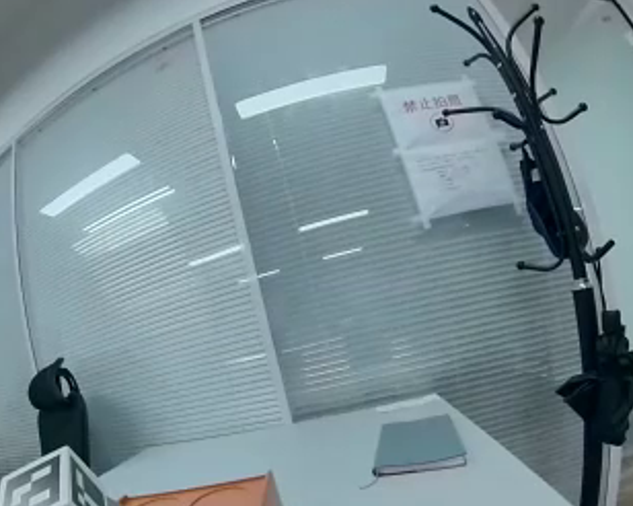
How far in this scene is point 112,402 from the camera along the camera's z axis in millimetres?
922

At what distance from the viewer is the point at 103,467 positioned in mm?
861

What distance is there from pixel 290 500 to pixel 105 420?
97.0cm

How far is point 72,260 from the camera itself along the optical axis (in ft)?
3.534

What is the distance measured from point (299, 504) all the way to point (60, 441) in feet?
3.086

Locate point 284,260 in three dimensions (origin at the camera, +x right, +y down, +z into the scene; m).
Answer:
(-0.098, 0.020, 0.981)

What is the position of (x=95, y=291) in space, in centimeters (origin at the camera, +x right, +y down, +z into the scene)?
(-83.9, 9.4, 103.1)

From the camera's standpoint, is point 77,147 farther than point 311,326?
Yes

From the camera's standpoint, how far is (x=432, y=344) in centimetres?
87.6

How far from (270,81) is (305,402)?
112.1cm

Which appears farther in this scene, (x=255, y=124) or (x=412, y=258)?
(x=255, y=124)

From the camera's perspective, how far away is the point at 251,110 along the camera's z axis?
1121mm

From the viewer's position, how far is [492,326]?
87.1cm

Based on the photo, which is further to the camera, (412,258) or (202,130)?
(202,130)

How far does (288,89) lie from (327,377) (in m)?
0.991

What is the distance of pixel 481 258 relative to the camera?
3.023 ft

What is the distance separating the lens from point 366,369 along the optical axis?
878 mm
